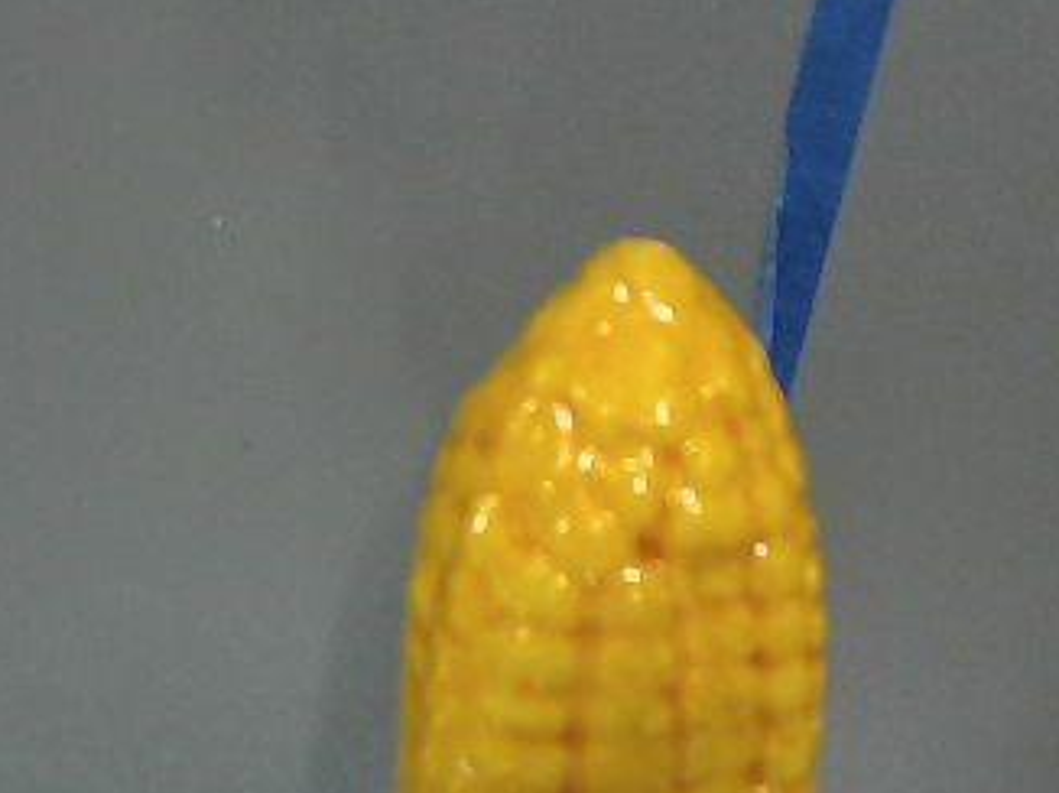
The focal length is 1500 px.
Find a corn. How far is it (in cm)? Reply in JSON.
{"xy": [615, 690], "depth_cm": 13.3}
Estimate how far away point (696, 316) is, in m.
0.15
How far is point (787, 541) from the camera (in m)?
0.14
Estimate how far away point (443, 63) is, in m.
0.21
